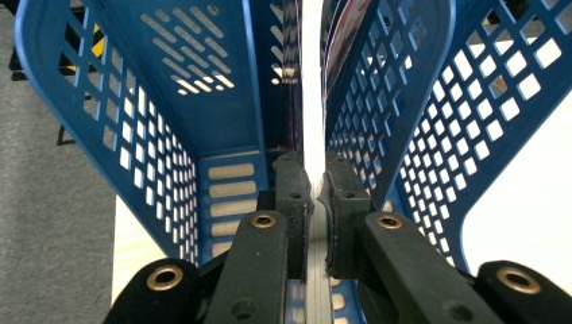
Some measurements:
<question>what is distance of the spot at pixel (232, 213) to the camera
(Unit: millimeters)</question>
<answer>Approximately 355 mm</answer>
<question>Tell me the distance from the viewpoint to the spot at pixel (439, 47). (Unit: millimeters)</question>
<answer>Approximately 129 mm</answer>
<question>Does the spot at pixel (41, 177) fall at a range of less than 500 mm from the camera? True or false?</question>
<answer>False</answer>
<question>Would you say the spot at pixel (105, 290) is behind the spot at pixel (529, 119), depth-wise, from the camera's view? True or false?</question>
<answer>True</answer>
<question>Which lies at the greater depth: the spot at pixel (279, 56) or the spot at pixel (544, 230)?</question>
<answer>The spot at pixel (544, 230)</answer>
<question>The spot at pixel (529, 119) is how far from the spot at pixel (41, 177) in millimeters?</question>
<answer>Approximately 1293 mm</answer>
